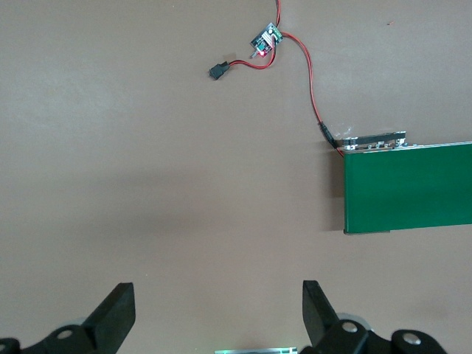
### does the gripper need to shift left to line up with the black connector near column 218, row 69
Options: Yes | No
Yes

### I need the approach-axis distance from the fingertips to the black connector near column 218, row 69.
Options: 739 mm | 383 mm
383 mm

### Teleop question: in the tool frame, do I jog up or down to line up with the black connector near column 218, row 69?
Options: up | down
up

